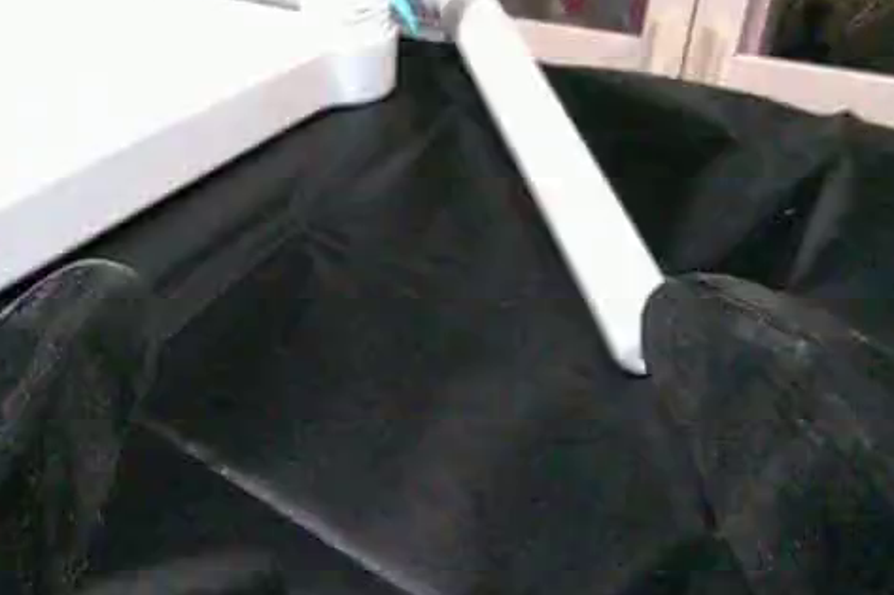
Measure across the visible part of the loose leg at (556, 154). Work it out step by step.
Actual size ~ 3.0 cm
Opposite edges: (521, 173), (583, 140)
Apparent size = sqrt((583 - 521)**2 + (173 - 140)**2) = 70 px
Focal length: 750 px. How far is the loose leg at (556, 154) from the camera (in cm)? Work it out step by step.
Distance from the camera = focal length * actual size / apparent size = 750 * 3.0 / 70 = 32.1 cm
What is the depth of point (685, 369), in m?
0.088
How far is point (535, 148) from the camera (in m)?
0.335
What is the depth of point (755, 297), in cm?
8.2
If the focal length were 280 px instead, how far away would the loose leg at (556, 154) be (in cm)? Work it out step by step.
Distance from the camera = focal length * actual size / apparent size = 280 * 3.0 / 70 = 12.0 cm
